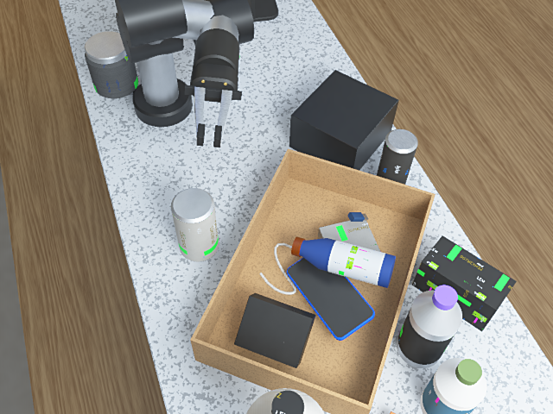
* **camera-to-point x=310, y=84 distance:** 1.25 meters
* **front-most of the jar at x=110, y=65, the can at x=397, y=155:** the can
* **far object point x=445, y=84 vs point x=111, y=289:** point x=445, y=84
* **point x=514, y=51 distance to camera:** 2.24 meters
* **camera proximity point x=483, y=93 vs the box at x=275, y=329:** the box at x=275, y=329
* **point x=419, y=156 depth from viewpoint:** 1.93 meters
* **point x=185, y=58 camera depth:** 1.29 meters
